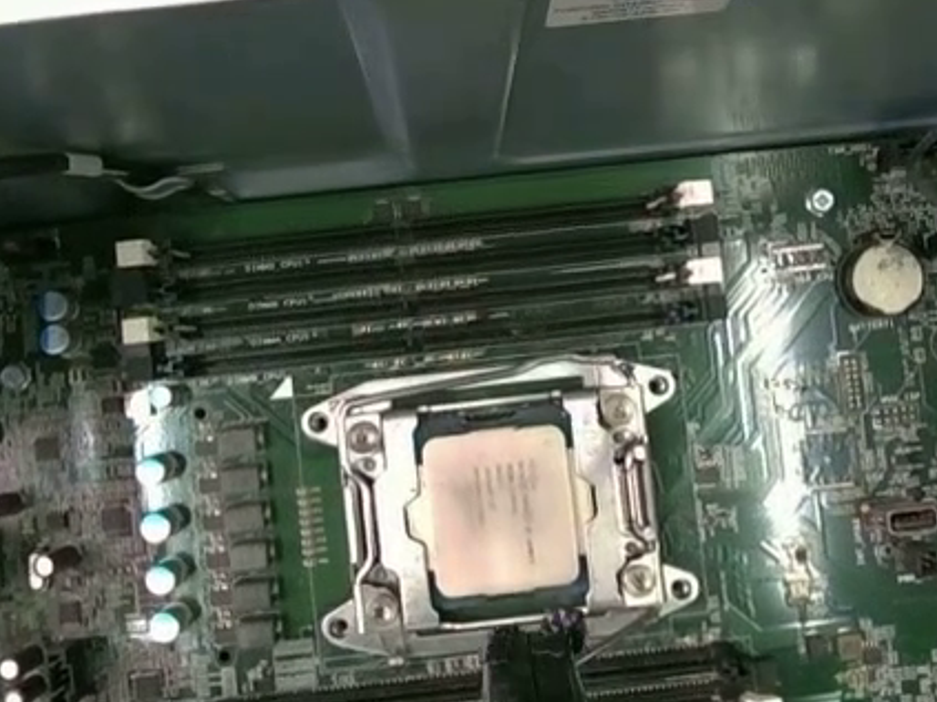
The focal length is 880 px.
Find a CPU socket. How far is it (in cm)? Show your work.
Location: (501, 497)
Opposite edges: (348, 524), (652, 492)
Span in pixels = sqrt((652 - 348)**2 + (524 - 492)**2) = 306 px
True span ~ 8.3 cm
Distance from the camera = focal length * true span / span in pixels = 880 * 8.3 / 306 = 23.9 cm
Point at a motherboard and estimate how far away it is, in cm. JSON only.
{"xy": [273, 450], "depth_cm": 24.2}
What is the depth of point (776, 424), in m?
0.246
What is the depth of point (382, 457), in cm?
24.0
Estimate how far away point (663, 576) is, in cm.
24.1
